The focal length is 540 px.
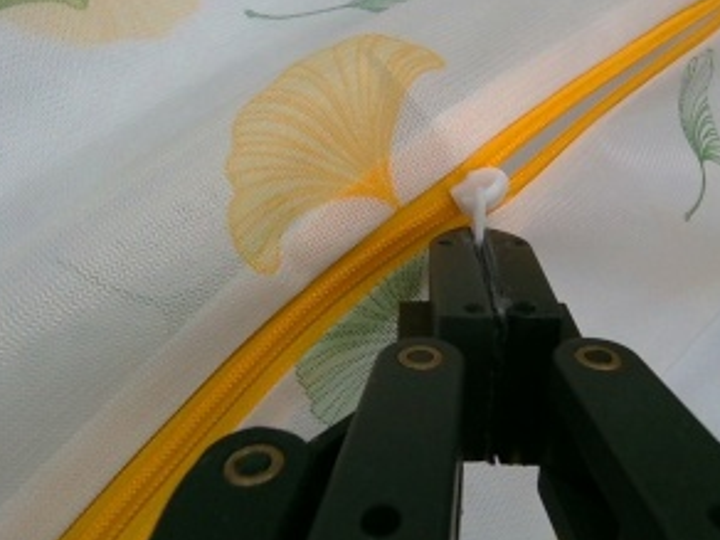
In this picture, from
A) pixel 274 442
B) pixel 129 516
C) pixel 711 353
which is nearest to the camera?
pixel 274 442

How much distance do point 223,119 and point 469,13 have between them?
0.085m

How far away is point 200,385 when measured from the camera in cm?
10.4

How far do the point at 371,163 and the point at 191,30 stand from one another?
0.170 feet

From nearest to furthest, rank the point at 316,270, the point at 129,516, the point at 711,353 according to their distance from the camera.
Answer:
the point at 129,516 → the point at 316,270 → the point at 711,353

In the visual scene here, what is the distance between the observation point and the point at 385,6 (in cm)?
15.5

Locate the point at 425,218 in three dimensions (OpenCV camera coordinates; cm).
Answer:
(1.6, -1.3, 13.1)

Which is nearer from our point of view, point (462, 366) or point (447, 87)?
point (462, 366)

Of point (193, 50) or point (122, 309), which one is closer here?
point (122, 309)

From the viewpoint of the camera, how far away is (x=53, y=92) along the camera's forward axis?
131 millimetres

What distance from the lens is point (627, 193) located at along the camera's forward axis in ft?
0.539

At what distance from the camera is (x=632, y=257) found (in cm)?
16.4

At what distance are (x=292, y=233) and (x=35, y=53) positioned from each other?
7.8 cm

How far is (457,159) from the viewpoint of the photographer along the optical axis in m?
0.135

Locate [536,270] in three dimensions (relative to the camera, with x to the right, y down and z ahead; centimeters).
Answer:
(3.2, 0.0, 9.3)

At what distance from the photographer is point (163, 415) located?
0.102 m

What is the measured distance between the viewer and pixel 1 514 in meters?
0.092

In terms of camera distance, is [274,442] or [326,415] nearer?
[274,442]

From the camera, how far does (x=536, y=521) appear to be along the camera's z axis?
0.137 m

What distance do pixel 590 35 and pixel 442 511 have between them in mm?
163

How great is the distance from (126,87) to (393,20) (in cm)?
7.2

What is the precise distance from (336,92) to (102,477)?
93mm

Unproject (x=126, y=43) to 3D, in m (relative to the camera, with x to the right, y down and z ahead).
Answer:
(-0.055, -0.055, 0.135)
